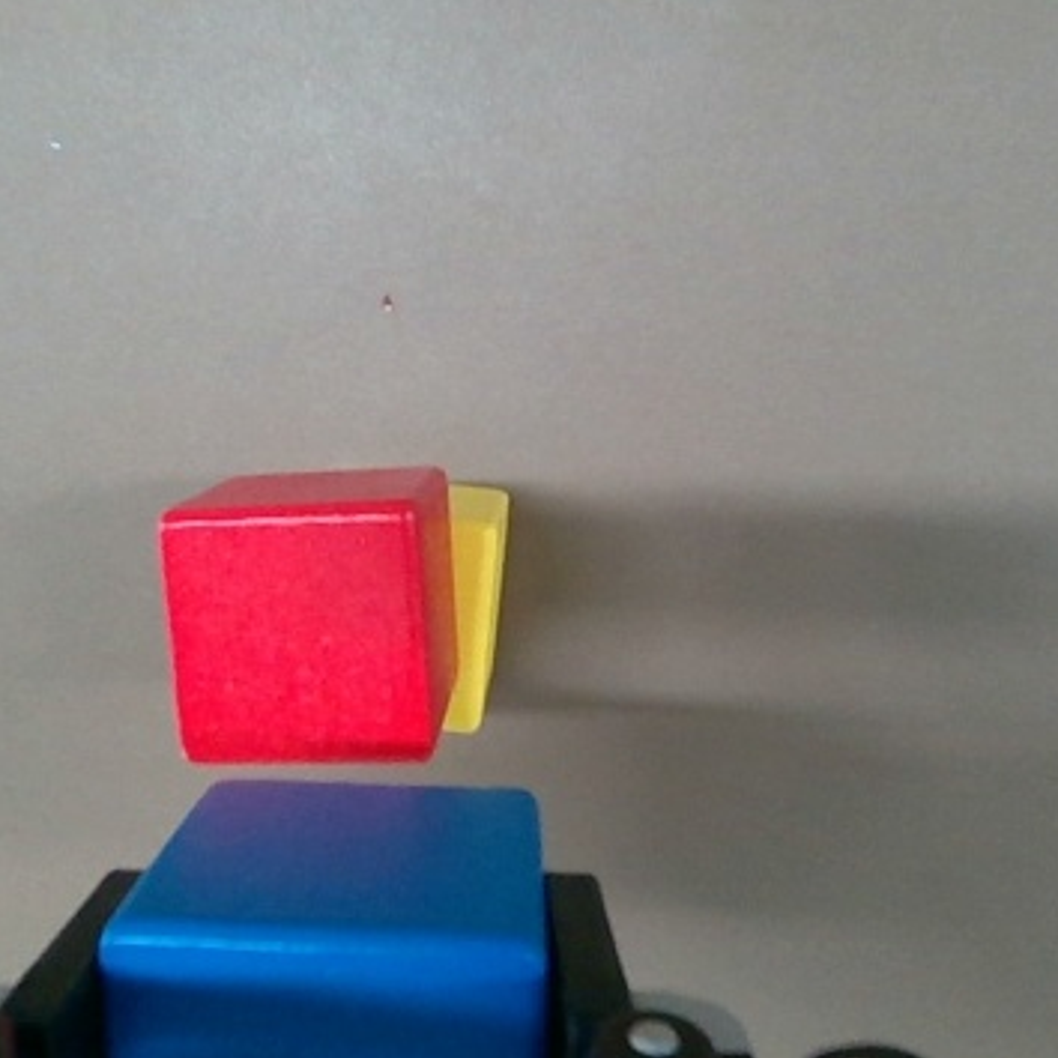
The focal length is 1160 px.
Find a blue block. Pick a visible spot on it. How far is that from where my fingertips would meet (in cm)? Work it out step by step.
Where the fingertips would meet: pixel (355, 936), depth ≈ 16.4 cm
Blue block: pixel (330, 1008), depth ≈ 12.4 cm
Forward = object depth - fingertip depth = 12.4 - 16.4 = -4.0 cm
Right of the fingertips ≈ 0.0 cm
Down from the fingertips ≈ -0.7 cm
Total distance = √(forward² + right² + down²) = √((-4.0)² + 0.0² + (-0.7)²) = 4.1 cm
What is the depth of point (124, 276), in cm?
30.4
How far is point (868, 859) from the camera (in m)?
0.308
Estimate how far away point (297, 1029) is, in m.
0.124
